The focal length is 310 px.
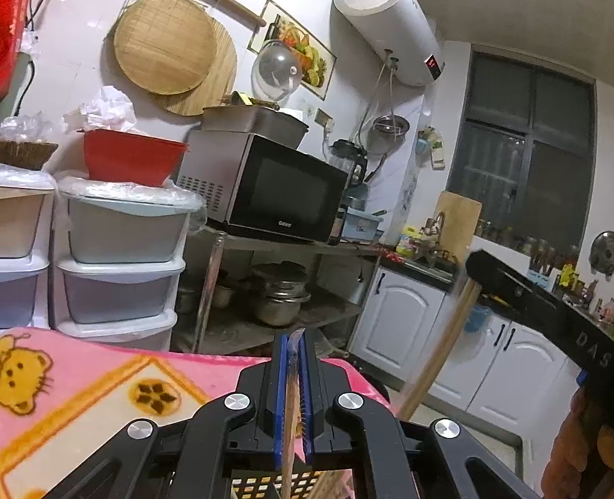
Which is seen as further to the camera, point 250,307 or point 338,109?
point 338,109

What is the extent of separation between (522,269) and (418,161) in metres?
1.065

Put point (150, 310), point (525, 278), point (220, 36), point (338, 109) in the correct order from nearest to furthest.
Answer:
point (525, 278) < point (150, 310) < point (220, 36) < point (338, 109)

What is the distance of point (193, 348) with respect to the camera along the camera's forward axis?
806mm

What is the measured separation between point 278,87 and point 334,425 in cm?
129.4

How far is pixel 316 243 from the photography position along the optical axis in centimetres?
116.5

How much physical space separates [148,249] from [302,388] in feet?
2.206

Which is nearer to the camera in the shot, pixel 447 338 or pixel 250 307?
pixel 447 338

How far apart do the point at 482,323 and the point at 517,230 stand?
946 millimetres

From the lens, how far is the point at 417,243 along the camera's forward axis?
77.30 inches

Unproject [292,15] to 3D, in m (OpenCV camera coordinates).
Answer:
(-0.043, -1.091, 1.136)

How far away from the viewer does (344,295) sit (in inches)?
72.91

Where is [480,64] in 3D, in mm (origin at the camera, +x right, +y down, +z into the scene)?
(1497, -1591, 1976)

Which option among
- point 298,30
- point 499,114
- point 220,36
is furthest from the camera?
point 499,114

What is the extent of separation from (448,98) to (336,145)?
145.9cm

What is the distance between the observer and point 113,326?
622 mm

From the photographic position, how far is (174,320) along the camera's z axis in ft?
2.512

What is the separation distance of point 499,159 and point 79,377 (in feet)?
8.593

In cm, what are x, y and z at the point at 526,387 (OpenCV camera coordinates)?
(119.5, 70.5, 122.9)

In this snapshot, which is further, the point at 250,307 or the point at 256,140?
the point at 250,307

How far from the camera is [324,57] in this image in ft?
4.578

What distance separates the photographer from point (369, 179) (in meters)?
1.998

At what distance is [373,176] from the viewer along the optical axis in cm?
202.2
